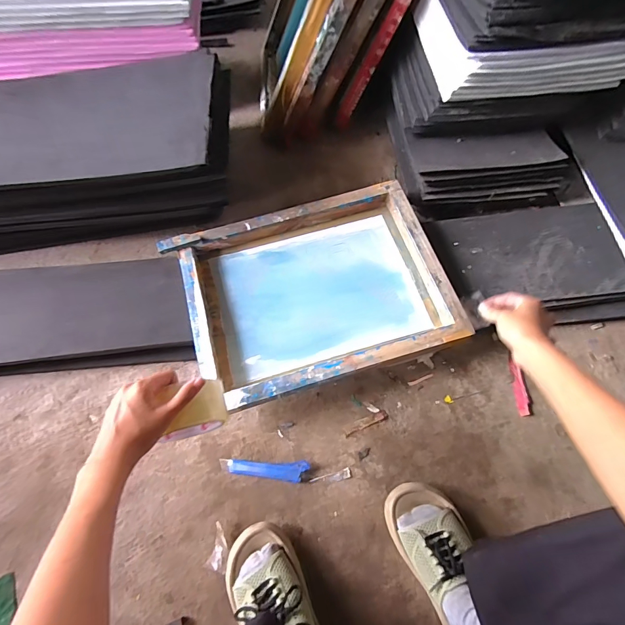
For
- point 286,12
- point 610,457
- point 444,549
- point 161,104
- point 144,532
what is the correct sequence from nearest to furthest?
point 610,457, point 444,549, point 144,532, point 161,104, point 286,12

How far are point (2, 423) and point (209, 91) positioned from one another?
691mm

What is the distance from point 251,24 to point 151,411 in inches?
49.31

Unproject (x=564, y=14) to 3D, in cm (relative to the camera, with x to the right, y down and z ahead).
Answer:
(35.9, -42.5, 53.4)

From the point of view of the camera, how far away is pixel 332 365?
23.80 inches

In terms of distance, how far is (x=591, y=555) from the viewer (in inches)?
12.89

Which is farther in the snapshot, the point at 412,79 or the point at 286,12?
the point at 286,12

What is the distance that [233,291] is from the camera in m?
0.70

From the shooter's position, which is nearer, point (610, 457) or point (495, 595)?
point (610, 457)

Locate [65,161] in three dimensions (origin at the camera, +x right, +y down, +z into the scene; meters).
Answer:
(-0.423, -0.259, 0.641)

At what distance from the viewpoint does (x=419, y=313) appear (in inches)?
26.80

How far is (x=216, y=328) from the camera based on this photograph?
2.196 ft

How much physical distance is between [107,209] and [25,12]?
0.41 meters

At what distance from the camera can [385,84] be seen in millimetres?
889

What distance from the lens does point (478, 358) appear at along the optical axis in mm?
692

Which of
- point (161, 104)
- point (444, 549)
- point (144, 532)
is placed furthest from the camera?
point (161, 104)

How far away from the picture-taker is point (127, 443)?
35.4 centimetres

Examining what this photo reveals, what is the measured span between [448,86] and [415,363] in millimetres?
491

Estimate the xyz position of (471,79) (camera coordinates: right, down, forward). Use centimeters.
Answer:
(25.6, -37.4, 60.2)

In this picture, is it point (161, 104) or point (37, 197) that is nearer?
point (161, 104)

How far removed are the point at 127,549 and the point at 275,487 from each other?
241mm

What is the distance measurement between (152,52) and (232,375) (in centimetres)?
75.7

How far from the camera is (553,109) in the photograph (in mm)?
750
